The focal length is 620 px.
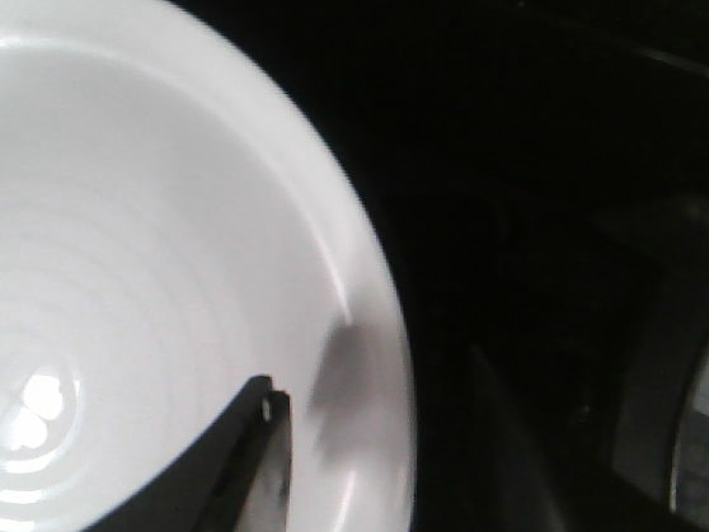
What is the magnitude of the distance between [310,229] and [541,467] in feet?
0.196

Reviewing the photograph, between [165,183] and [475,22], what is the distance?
3.00 inches

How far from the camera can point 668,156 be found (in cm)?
13.3

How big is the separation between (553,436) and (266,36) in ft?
0.343

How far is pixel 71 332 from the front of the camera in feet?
0.445

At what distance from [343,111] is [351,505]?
3.30 inches

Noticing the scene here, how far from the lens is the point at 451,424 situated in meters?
0.140

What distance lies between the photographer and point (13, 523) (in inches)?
5.45

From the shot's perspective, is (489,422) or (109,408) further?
(109,408)

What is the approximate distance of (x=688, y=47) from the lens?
5.18 inches

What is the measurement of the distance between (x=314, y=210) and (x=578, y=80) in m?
0.065

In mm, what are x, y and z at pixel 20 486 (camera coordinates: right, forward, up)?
(-72, 138, -48)

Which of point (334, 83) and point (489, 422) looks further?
point (334, 83)

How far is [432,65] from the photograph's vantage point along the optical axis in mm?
139

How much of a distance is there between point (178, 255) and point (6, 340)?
0.137 ft

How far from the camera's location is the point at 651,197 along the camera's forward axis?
0.133 meters

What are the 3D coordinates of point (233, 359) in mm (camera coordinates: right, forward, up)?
(-25, 132, -20)

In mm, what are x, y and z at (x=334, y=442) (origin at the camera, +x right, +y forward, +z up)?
(-4, 124, -35)

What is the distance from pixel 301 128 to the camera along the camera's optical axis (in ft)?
0.394

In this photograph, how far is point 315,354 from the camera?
12.5 centimetres
